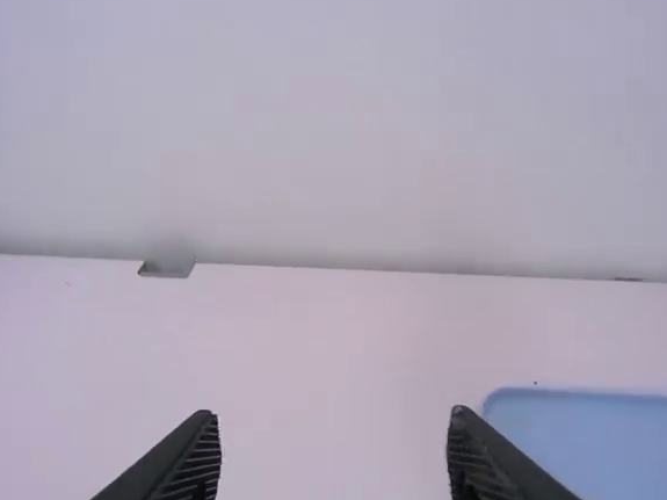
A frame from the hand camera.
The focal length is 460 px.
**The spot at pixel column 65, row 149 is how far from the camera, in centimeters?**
about 52.2 cm

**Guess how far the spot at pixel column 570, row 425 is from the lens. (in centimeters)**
about 38.3 cm

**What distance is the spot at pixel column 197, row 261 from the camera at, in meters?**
about 0.600 m

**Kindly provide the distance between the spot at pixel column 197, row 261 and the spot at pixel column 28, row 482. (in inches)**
about 12.3 in

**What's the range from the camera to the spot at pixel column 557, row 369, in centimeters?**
about 43.8 cm

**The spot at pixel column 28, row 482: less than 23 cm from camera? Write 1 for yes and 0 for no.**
0

